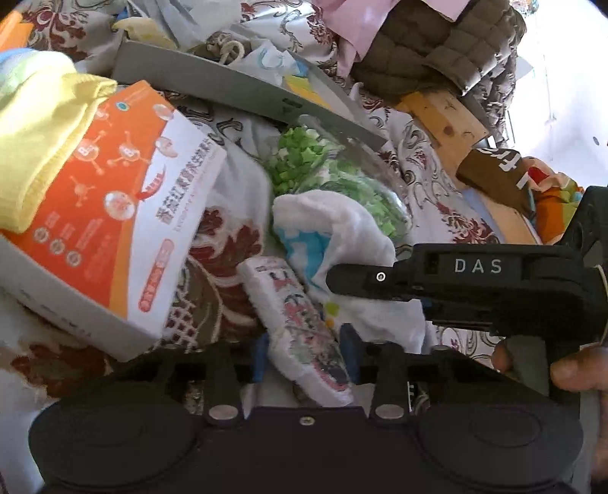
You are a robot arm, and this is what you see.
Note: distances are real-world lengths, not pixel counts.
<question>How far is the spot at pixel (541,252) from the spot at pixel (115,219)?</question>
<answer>15.9 centimeters</answer>
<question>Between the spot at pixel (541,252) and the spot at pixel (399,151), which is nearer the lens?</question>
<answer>the spot at pixel (541,252)</answer>
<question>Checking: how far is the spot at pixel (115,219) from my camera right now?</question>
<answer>8.3 centimeters</answer>
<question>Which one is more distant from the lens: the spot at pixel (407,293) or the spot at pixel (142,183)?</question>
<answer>the spot at pixel (407,293)</answer>
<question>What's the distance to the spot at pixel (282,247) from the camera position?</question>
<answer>19.6 centimeters</answer>
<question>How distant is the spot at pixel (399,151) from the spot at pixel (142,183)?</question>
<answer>46.0 centimeters</answer>
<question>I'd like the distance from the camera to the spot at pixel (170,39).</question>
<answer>15.6 centimeters</answer>
